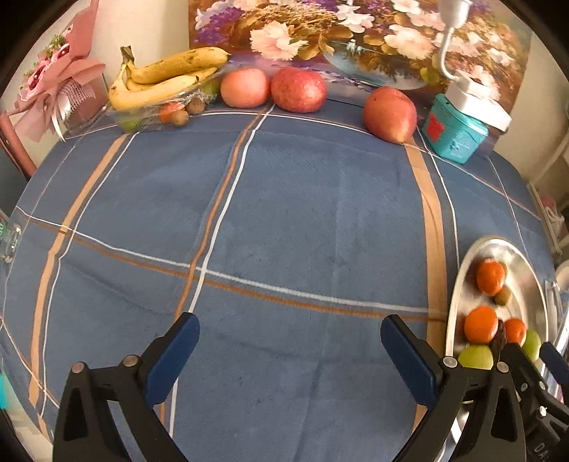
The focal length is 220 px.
Depth order question: does the plate at (462,280) come after the point at (449,253) going away from the camera? -> No
need distance the plate at (462,280) to the teal box at (456,133)
I need it in centimetres. -> 21.8 centimeters
camera-to-point at (129,133) minus camera-to-teal box at (456,133) (centimetres)? -> 4.2 centimeters
How far is the point at (115,192) from me, looking through this camera (centimetres)? -> 19.4 centimeters
